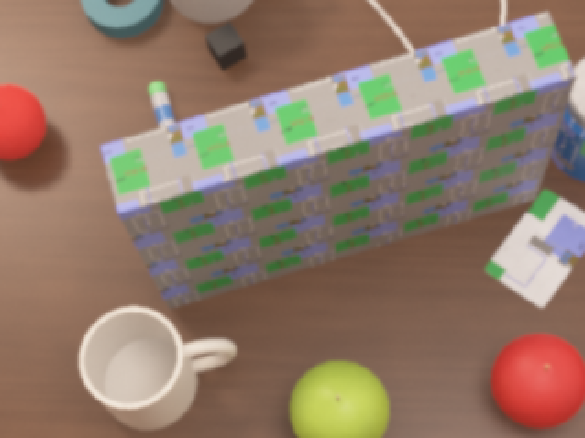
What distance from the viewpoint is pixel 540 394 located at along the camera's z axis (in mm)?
835

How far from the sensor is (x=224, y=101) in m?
1.00

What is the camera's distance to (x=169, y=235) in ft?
2.64

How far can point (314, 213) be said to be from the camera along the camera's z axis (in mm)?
844

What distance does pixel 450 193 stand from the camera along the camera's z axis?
2.907 feet

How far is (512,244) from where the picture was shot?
940 mm

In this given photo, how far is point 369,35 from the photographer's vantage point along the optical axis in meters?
1.02

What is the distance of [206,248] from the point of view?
0.84 m

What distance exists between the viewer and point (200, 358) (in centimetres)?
90.1
